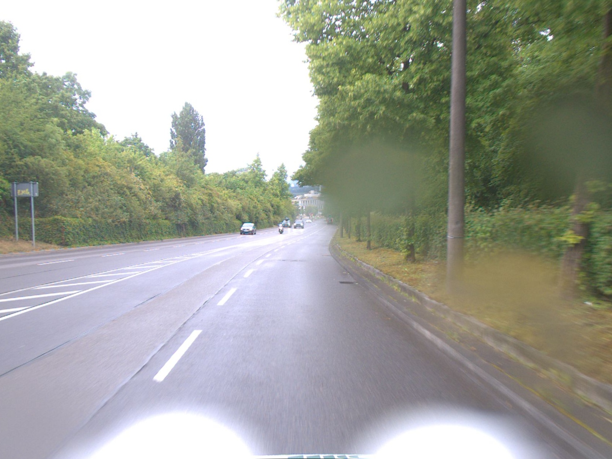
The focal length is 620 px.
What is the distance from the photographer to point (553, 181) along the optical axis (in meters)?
19.3

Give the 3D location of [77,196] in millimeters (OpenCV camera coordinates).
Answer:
(-13400, -1817, 36118)

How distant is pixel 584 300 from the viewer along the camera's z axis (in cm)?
808

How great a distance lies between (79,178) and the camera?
124 ft

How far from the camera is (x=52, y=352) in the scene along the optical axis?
7.53m

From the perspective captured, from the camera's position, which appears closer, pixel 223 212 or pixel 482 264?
pixel 482 264

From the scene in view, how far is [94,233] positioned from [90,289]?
77.0 feet

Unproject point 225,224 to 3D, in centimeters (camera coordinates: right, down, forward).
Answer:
(-1011, -60, 7798)

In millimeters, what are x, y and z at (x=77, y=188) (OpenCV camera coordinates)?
(-14011, -2401, 37768)

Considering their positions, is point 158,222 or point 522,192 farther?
point 158,222

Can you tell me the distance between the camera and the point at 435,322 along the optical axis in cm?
896

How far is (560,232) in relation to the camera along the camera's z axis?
908cm

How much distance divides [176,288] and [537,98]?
34.1 feet

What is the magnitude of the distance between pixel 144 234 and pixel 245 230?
33755 millimetres

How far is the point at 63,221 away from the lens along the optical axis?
32.6 m

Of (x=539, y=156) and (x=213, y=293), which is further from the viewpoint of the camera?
(x=539, y=156)

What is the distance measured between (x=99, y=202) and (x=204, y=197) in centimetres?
2912

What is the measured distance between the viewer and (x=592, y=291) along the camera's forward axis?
8268 millimetres

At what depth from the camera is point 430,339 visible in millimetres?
8447

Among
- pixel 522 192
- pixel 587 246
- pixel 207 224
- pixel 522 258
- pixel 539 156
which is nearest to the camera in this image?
pixel 587 246

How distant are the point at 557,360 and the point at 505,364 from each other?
674 millimetres

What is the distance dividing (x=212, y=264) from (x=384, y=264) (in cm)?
764

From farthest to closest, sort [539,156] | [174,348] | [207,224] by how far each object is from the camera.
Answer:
[207,224] > [539,156] > [174,348]
